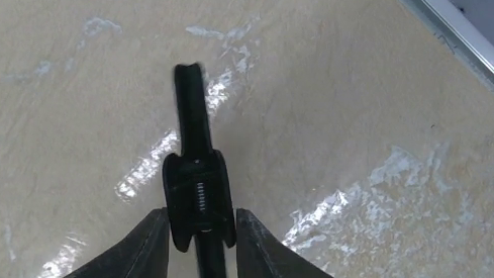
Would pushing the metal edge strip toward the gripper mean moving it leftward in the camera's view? Yes
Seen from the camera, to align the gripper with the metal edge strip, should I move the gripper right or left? Right
